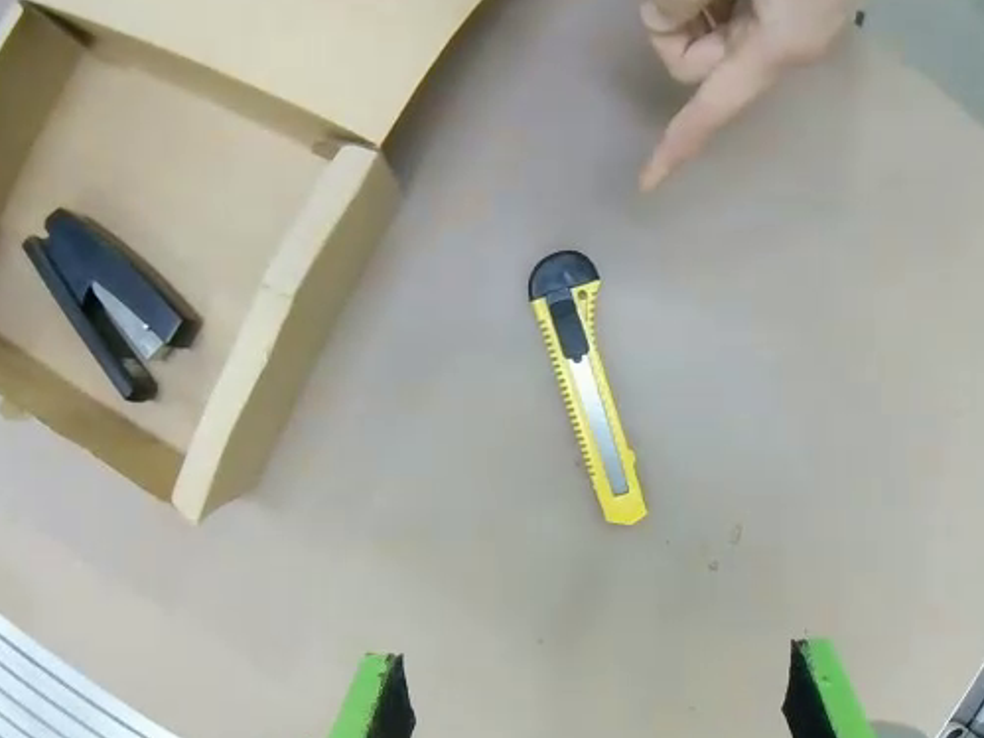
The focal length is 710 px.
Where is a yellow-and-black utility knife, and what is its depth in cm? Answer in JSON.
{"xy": [586, 387], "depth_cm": 36.7}
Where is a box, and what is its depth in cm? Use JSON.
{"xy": [286, 308], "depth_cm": 27.4}
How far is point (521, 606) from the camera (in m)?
0.387
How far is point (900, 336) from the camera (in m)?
0.385
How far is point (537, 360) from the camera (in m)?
0.370
